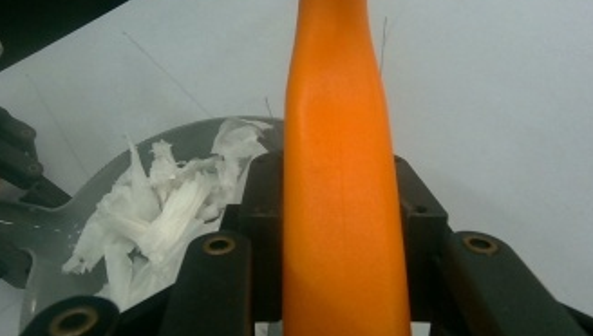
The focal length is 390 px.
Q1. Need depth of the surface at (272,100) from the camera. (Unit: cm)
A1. 27.7 centimetres

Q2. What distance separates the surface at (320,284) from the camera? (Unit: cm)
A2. 7.0 centimetres

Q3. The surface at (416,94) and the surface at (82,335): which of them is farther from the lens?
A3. The surface at (416,94)

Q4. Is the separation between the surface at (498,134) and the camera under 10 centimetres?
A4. No

